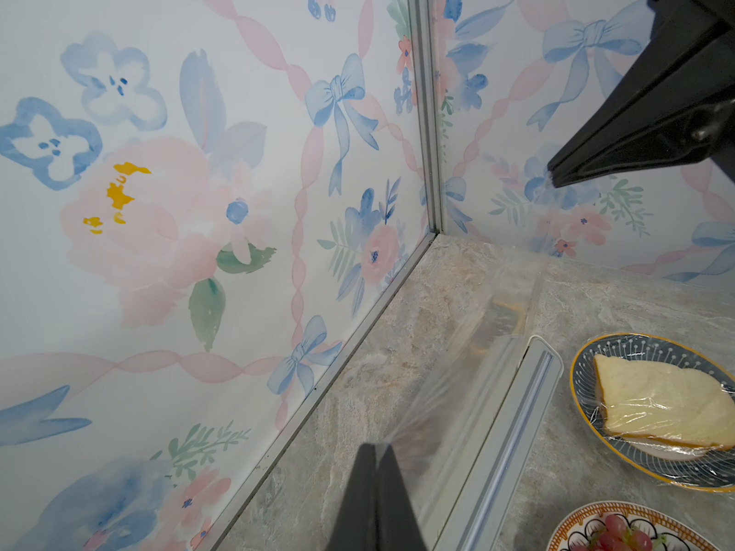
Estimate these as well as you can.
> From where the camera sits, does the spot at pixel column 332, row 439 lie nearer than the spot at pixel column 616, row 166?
Nope
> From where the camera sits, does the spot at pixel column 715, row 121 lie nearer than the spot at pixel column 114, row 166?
Yep
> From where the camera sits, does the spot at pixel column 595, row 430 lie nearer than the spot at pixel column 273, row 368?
Yep
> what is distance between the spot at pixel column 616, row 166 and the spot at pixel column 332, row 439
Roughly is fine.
49 cm
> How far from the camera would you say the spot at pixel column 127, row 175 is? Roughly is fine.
31 cm
